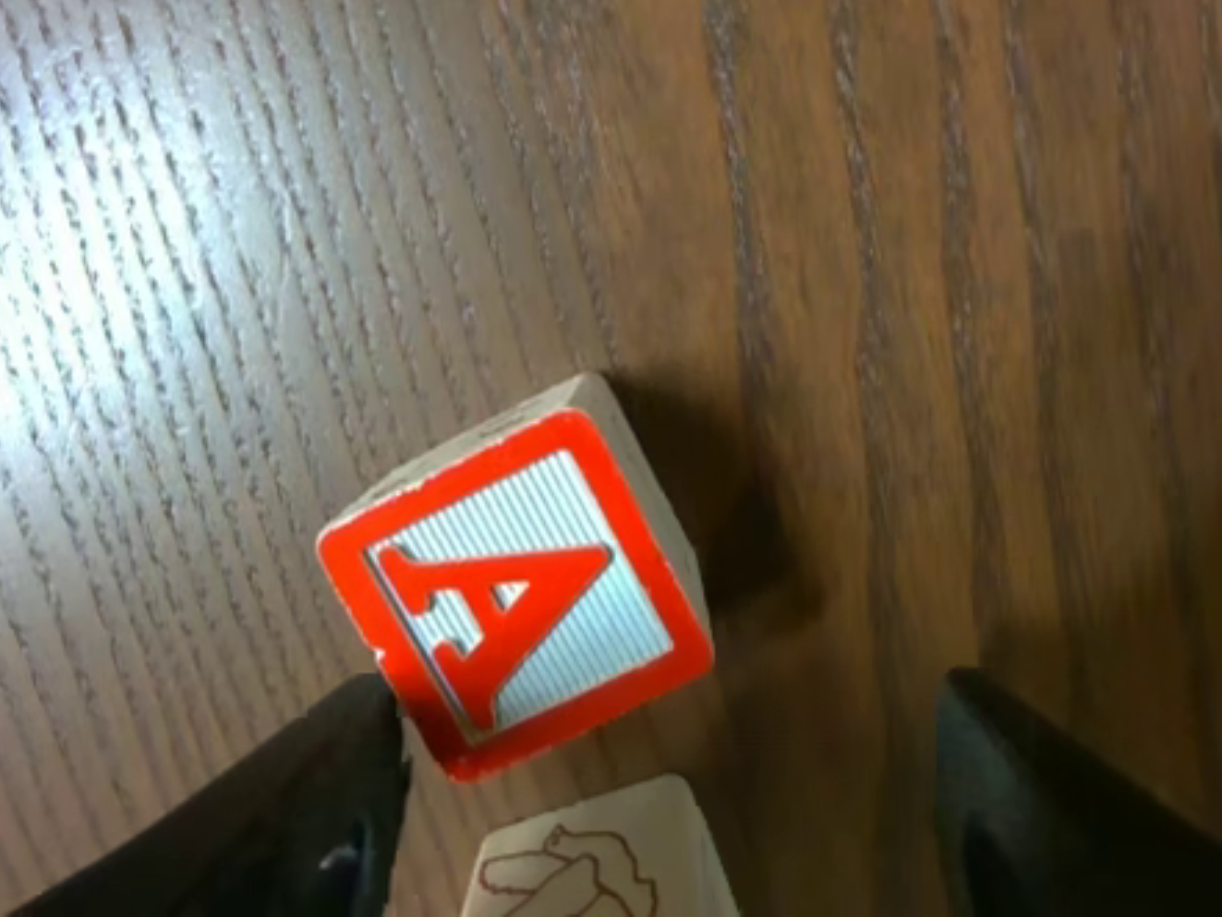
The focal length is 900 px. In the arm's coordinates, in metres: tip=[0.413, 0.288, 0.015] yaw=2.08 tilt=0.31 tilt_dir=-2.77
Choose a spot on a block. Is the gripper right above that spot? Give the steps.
Block: pixel (511, 569)
Going straight down, the gripper lands at: (645, 652)
Error right in the picture ≈ -0.014 m
Error up in the picture ≈ 0.020 m
Picture right, in the arm's axes = (cos(yaw), sin(yaw)) = (cos(2.08), sin(2.08)) = (-0.487, 0.873)
Picture up, in the arm's axes = (-sin(yaw), cos(yaw)) = (-0.873, -0.487)
Move = error right · picture right + error up · picture up = -0.014 · (-0.487, 0.873) + 0.020 · (-0.873, -0.487) = (-0.011, -0.022) m
New position = tip + move = (0.413, 0.288) + (-0.011, -0.022) = (0.402, 0.266) m
Length of the move = √((-0.011)² + (-0.022)²) = 0.025 m
Lined up (within 0.02 m)? 0.025 ≥ 0.02, so no
